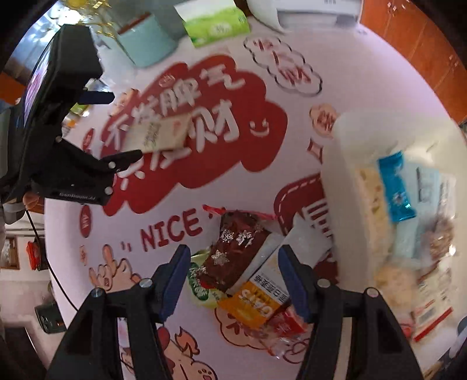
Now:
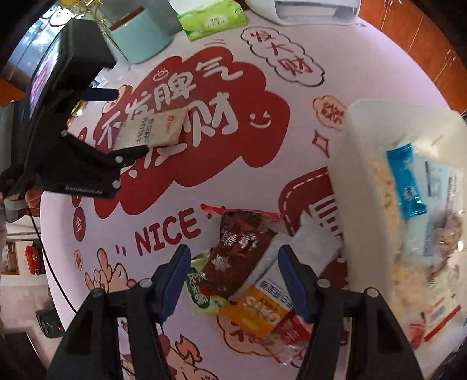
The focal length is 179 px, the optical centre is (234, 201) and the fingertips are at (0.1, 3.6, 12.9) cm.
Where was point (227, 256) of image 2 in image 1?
[225, 252]
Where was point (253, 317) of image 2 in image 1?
[247, 309]
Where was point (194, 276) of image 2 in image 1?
[195, 270]
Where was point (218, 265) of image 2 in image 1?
[217, 260]
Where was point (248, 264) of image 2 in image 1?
[244, 260]
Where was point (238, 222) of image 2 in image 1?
[236, 222]
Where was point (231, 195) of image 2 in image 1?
[231, 197]
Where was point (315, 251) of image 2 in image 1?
[306, 250]
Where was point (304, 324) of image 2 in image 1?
[296, 318]
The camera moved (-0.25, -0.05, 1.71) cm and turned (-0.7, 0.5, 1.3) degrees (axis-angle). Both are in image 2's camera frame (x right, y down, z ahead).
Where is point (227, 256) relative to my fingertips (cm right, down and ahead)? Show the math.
Same point in image 1: (225, 252)
Lens distortion: small
With the camera's turn undone = (225, 252) rotated by (0.7, -0.5, -1.3) degrees = (225, 250)
Shift in y = 250 - 256 = -6 px, too small to triangulate
Depth ≈ 13.9 cm
Right of the camera ≈ -0.5 cm
Down from the camera ≈ 4.5 cm
Offset = (right, down, depth) - fingertips = (-0.5, 4.5, 13.9) - (0.1, 3.6, 12.9) = (-0.6, 0.9, 1.0) cm
Would the fingertips close on that exact spot? maybe
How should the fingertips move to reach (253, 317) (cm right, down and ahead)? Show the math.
Same point in image 1: (247, 309)
Lens distortion: too large to triangulate
Depth ≈ 13.3 cm
Right of the camera ≈ 1.7 cm
Down from the camera ≈ 10.3 cm
Offset = (right, down, depth) - fingertips = (1.7, 10.3, 13.3) - (0.1, 3.6, 12.9) = (1.6, 6.7, 0.4) cm
Would the fingertips close on that exact spot? no
